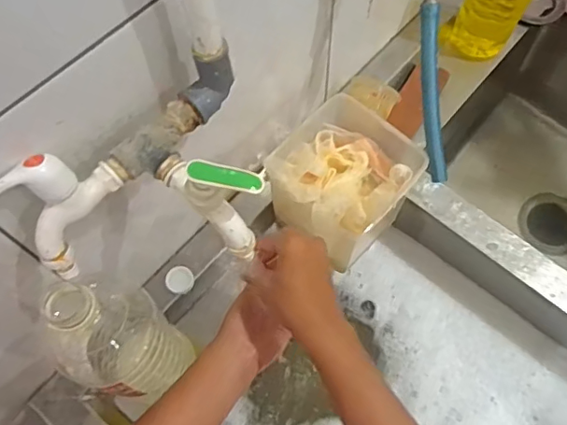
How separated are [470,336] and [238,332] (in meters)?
0.408

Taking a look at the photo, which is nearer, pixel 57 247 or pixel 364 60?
pixel 57 247

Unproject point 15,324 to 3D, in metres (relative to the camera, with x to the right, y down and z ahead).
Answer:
(-0.242, 0.103, 0.498)

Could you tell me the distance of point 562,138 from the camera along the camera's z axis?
3.279 ft

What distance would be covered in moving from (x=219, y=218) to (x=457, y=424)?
19.32 inches

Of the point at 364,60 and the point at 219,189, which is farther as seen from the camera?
the point at 364,60

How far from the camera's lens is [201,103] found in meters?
0.438

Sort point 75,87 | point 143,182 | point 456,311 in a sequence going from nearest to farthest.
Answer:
point 75,87
point 143,182
point 456,311

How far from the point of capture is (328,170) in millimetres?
623

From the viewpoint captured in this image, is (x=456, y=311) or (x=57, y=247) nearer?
(x=57, y=247)

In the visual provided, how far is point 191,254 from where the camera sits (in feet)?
2.259

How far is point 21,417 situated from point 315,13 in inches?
22.51

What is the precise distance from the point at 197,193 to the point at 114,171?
76 millimetres

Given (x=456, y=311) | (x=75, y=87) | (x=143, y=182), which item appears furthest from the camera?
(x=456, y=311)

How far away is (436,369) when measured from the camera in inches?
28.61

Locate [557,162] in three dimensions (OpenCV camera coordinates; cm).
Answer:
(52.8, -9.5, 97.9)

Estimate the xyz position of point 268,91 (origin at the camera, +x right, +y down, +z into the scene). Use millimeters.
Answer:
(-14, -136, 598)

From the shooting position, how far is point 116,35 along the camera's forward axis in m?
0.378

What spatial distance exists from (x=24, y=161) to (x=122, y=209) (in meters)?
0.154

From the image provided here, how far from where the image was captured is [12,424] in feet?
2.067

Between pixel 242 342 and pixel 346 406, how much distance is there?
0.127 meters

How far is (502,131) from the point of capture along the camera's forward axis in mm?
1009

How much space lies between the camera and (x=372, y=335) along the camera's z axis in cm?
75.0
